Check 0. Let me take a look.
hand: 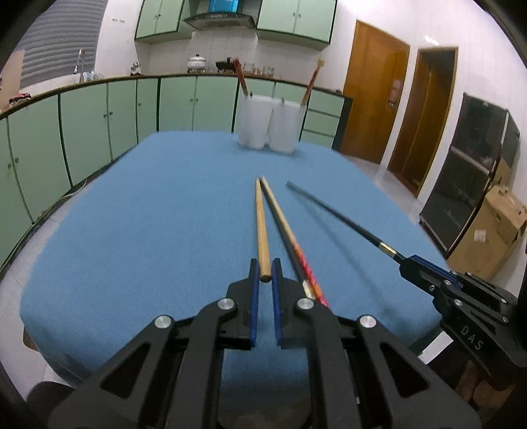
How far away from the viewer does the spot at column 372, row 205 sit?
337 mm, roughly.
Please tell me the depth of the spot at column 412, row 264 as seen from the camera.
About 131 mm.
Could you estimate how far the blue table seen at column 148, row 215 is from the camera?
217 mm, roughly.
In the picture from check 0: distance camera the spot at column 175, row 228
Around 209 mm.
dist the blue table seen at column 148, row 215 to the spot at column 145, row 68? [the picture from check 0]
Estimated: 3051 mm.
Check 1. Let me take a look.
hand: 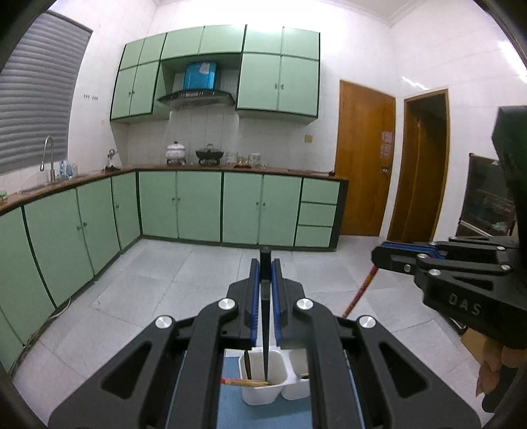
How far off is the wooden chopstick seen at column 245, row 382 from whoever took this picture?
213 mm, roughly.
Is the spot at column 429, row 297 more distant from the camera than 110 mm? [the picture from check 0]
Yes.
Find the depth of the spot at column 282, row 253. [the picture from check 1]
Around 1991 mm.
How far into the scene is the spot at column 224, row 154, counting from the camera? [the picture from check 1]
I'd estimate 2086 mm.
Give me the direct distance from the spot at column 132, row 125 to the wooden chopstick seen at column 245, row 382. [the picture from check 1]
Approximately 2928 mm.
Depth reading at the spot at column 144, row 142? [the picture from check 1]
Estimated at 2161 mm.
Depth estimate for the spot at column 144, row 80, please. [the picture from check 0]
About 1422 mm from the camera.
